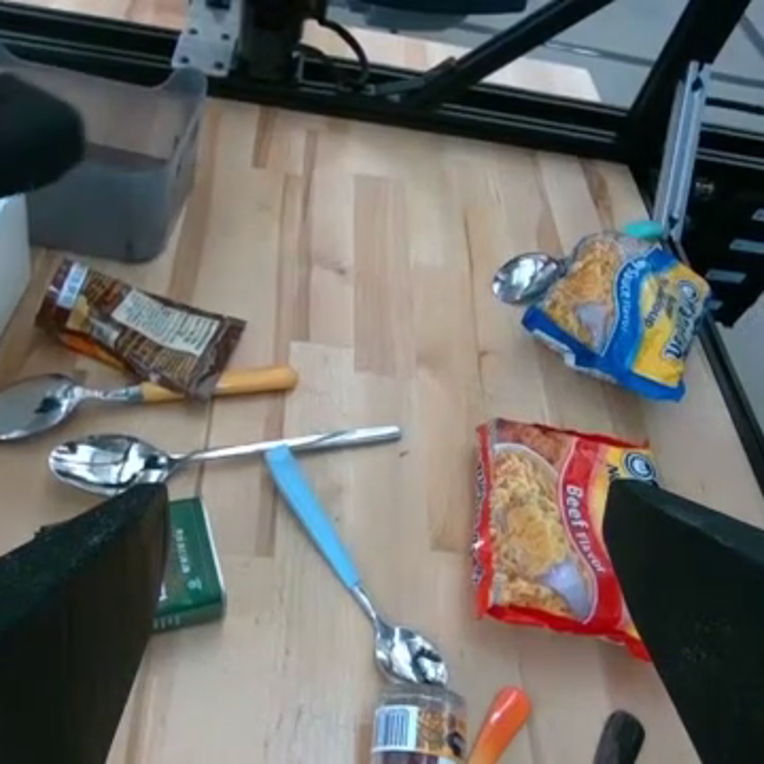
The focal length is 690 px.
(1) If the camera were rotated 180 degrees about its viewing axis, would the brown snack wrapper at pixel (175, 340) appear to the left of the gripper?
(1) yes (2) no
Solution: (2) no
(2) Cutting away the image from the top down, is the brown snack wrapper at pixel (175, 340) gone before the packet at pixel (546, 584)?
(1) yes (2) no
Solution: (1) yes
(3) From the camera's view, if a tape measure were pulled out from the packet at pixel (546, 584) to reach the gripper, which way would it extend, left or right?
(1) right (2) left
Solution: (2) left
(4) Treating the picture as a map oriented with north at the top, which is further south: the packet at pixel (546, 584) or the brown snack wrapper at pixel (175, 340)?
(1) the brown snack wrapper (2) the packet
Solution: (2) the packet
(5) If a tag for the gripper must sit beside it facing the packet at pixel (546, 584), should it go on the gripper's left or right side?
(1) left (2) right
Solution: (2) right
